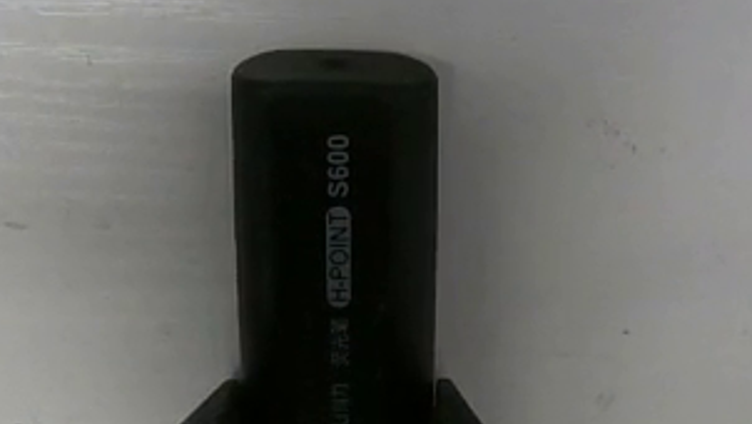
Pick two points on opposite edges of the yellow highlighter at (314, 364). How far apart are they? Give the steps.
Real size ≈ 2.6 cm
Edge pixels: (242, 364), (432, 364)
Apparent size = 432 - 242 = 190 px
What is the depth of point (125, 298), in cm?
13.7
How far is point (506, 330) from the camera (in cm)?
14.3
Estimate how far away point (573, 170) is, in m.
0.128
